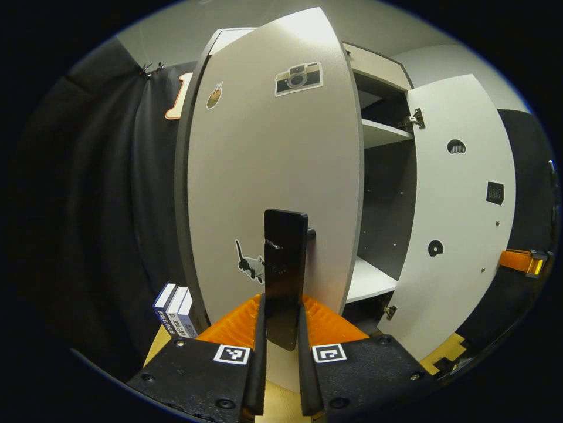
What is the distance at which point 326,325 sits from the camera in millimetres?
89

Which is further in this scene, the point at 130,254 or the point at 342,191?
the point at 130,254

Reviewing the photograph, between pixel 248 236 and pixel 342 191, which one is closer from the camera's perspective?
pixel 342 191

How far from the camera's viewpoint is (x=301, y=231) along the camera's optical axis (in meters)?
0.10

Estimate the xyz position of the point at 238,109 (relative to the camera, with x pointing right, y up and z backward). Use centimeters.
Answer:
(-4.3, 11.8, -16.2)

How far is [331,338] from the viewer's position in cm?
7.5

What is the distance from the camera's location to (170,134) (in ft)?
1.71

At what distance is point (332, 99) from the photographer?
102mm

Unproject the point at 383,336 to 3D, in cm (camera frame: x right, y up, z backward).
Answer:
(5.0, -6.8, -6.1)

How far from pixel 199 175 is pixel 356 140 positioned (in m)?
0.19

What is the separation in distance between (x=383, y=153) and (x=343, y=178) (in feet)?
1.64

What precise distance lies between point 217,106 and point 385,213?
1.677 ft

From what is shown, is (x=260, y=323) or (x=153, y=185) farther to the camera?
(x=153, y=185)

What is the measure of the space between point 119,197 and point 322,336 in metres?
0.68

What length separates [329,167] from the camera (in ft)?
0.37

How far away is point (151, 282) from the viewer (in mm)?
555

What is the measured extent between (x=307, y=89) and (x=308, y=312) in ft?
0.59

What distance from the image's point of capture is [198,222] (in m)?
0.24

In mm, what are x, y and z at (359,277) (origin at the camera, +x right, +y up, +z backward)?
(223, -212, -471)

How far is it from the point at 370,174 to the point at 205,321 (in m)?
0.64

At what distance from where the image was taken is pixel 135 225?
51.8 cm

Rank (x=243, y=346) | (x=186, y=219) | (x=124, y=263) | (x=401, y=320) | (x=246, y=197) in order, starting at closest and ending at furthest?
1. (x=243, y=346)
2. (x=246, y=197)
3. (x=186, y=219)
4. (x=401, y=320)
5. (x=124, y=263)

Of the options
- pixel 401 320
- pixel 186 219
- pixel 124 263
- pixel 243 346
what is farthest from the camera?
pixel 124 263
